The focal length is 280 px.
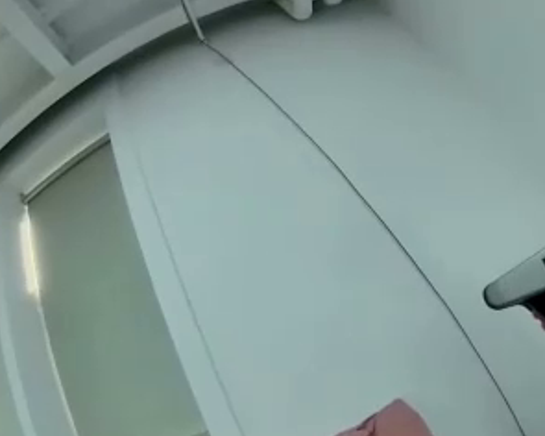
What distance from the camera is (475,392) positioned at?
62.7 centimetres

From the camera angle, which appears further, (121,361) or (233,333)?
(121,361)

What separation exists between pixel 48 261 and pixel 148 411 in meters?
0.993

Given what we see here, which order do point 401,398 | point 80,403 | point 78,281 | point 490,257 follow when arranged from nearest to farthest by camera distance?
point 401,398 < point 490,257 < point 80,403 < point 78,281

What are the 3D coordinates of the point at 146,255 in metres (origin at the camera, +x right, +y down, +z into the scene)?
(-0.451, 0.117, 0.953)

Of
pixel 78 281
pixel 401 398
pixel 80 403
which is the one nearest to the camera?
pixel 401 398

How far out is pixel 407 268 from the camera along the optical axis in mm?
828

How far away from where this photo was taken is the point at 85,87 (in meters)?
1.497

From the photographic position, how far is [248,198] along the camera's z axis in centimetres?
100.5

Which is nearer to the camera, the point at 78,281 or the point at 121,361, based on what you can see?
the point at 121,361

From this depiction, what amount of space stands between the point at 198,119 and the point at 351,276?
896 millimetres

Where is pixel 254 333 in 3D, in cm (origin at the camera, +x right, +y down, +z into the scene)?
(-5.7, 35.1, 80.2)

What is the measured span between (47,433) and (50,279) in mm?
778

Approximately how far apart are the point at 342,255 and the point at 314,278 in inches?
4.49

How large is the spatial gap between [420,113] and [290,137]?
1.720ft

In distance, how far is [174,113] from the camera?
1254mm

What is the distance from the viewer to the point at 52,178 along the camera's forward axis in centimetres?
149.3

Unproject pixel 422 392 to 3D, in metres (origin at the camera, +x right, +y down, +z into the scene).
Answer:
(0.461, 0.485, 0.656)

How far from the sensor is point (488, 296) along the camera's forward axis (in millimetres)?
217

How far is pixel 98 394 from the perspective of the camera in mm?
930

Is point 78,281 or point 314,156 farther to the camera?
point 78,281

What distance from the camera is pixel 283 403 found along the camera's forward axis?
2.285 feet

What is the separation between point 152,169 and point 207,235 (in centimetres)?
41.4
